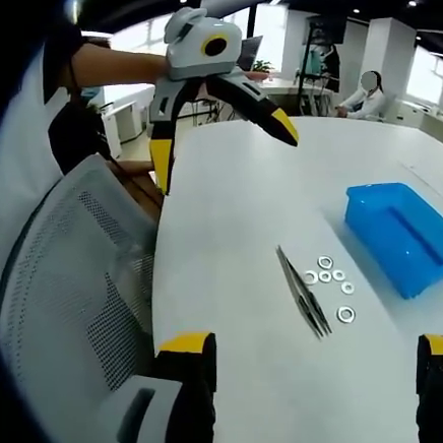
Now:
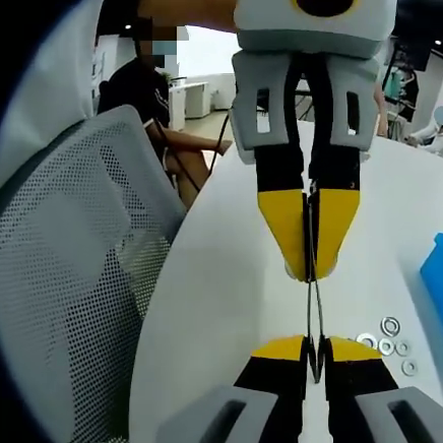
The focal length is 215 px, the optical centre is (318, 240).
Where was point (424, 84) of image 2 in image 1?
[345, 55]
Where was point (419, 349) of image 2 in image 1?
[353, 275]
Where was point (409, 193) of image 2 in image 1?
[333, 161]
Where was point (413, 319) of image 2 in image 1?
[344, 255]
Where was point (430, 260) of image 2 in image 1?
[349, 210]
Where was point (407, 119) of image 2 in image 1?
[334, 90]
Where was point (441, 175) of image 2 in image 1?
[365, 138]
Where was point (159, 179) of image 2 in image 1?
[130, 205]
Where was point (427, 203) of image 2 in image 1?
[349, 166]
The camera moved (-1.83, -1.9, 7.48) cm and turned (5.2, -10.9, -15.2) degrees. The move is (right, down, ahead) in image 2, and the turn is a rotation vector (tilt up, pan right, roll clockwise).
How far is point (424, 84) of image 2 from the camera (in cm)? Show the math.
Match in image 1: (345, 55)
Lens distortion: too large to triangulate
Depth by eye: about 316.3 cm
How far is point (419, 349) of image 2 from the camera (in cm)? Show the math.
Match in image 1: (353, 275)
Lens distortion: too large to triangulate
Depth by eye: about 16.0 cm
